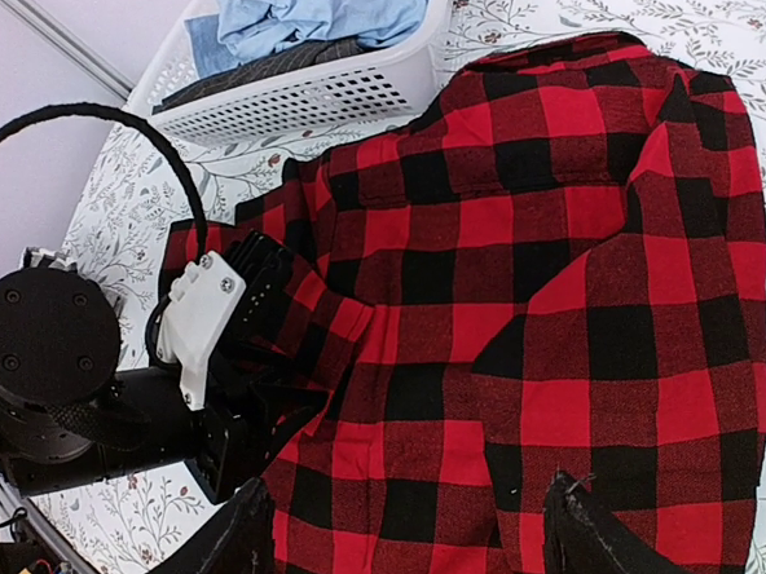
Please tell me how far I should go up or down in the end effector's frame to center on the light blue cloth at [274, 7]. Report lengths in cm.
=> Approximately 16.6 centimetres up.
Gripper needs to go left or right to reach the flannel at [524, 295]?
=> Pretty sure it's right.
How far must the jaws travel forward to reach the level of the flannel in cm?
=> 17.8 centimetres from the fingertips.
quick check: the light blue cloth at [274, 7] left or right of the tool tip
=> For the light blue cloth at [274, 7], it's left.
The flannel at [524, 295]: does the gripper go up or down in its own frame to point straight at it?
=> It's down.
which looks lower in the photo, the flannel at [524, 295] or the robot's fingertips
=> The robot's fingertips are lower in the photo.
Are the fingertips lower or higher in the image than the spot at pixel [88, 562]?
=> In the image, the fingertips appear higher than the spot at pixel [88, 562].
